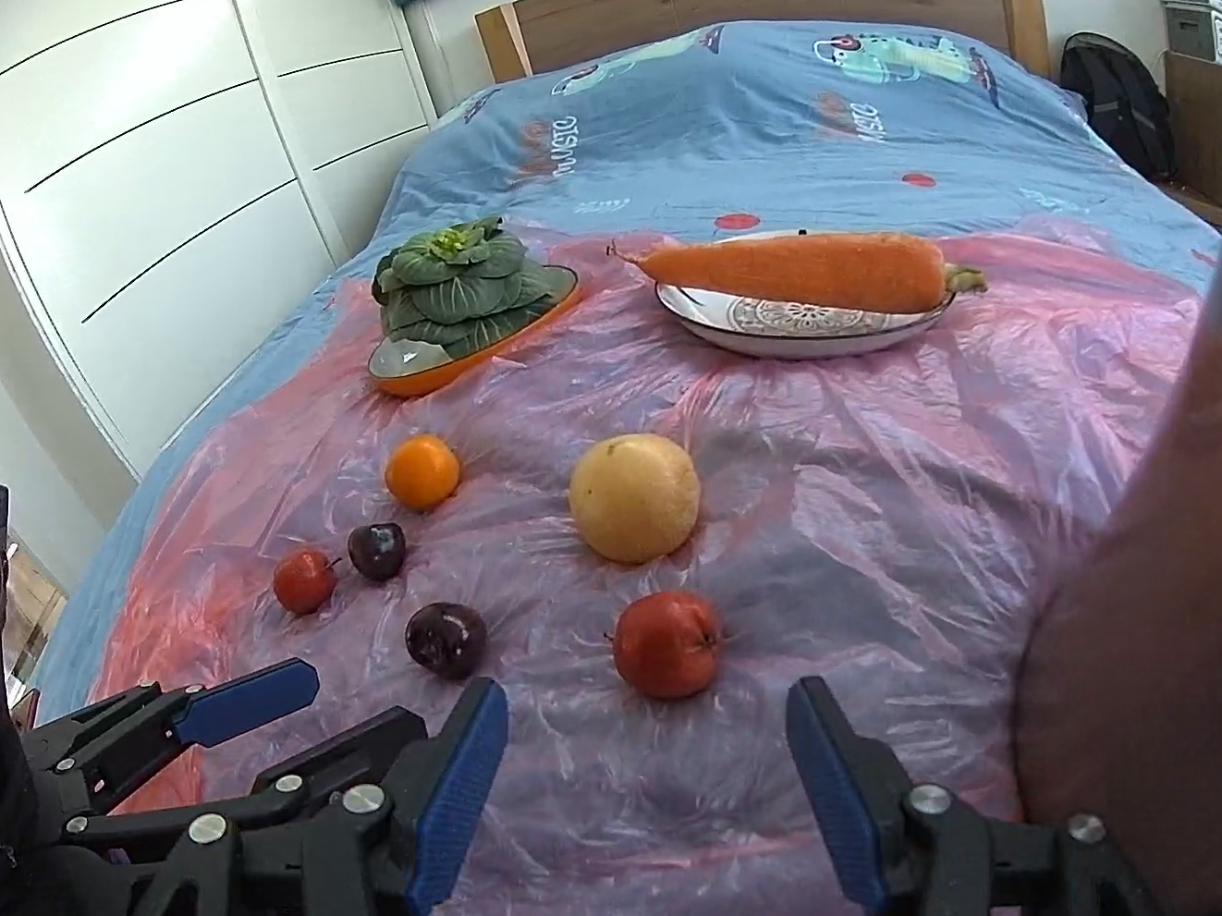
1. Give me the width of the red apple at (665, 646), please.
3.2 cm
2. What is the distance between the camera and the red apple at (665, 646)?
16.5 cm
